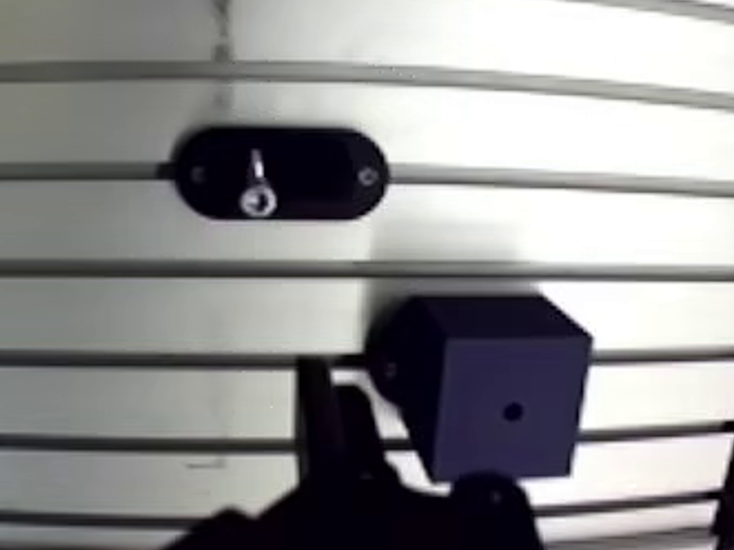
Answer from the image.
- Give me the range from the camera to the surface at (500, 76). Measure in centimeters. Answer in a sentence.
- In camera coordinates, the surface at (500, 76) has a depth of 43.4cm.
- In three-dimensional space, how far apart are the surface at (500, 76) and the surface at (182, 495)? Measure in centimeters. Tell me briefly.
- Straight-line distance, the surface at (500, 76) to the surface at (182, 495): 28.6cm.
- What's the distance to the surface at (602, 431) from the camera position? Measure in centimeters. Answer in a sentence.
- The estimated depth of the surface at (602, 431) from the camera is 50.0cm.
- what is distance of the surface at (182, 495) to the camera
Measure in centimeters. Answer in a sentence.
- Along the camera's viewing axis, the surface at (182, 495) is 45.9cm out.
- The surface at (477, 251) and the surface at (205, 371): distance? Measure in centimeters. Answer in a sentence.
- distance from the surface at (477, 251) to the surface at (205, 371) is roughly 15.7cm
